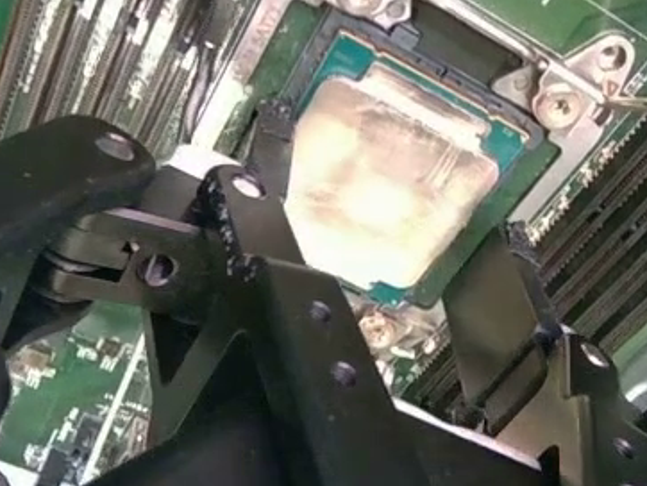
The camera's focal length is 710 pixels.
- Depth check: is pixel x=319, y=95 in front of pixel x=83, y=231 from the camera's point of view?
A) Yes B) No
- B
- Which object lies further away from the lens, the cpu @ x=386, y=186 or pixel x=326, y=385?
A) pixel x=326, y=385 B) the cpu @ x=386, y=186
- B
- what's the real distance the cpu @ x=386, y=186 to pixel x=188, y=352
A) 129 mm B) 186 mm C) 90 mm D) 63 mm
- D
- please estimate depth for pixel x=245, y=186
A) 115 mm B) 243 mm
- A
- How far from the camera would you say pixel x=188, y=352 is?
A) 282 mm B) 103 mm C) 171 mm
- B
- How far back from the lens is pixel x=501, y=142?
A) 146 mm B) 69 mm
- A
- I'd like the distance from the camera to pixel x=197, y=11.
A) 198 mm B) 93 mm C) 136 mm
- C
